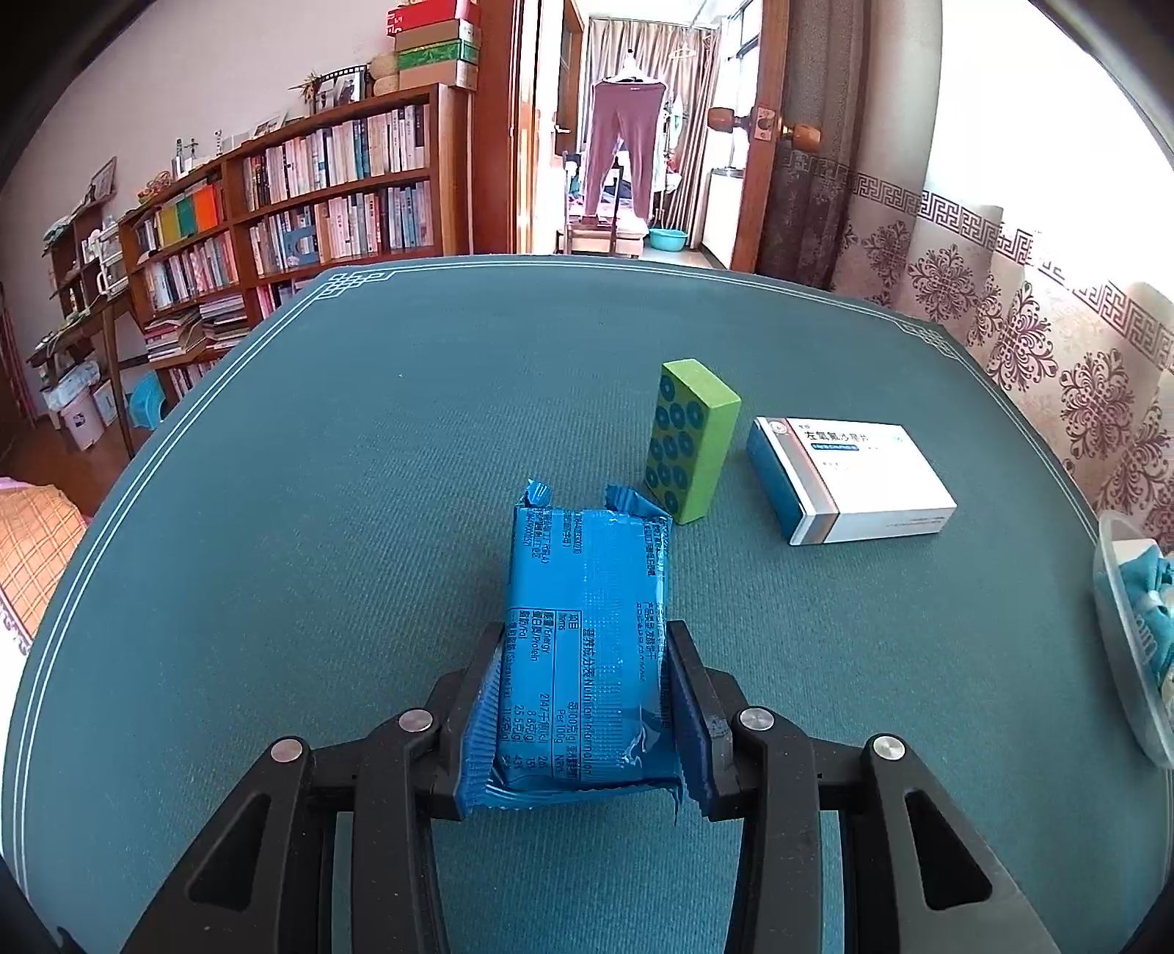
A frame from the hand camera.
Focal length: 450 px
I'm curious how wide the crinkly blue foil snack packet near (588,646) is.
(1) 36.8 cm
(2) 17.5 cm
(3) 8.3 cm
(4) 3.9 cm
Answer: 4
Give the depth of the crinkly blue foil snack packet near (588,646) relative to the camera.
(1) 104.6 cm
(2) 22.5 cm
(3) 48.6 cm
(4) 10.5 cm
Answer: 4
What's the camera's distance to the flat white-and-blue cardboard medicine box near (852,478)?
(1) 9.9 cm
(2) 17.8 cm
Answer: 2
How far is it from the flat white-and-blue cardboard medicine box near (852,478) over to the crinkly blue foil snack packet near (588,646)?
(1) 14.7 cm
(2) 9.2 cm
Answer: 1
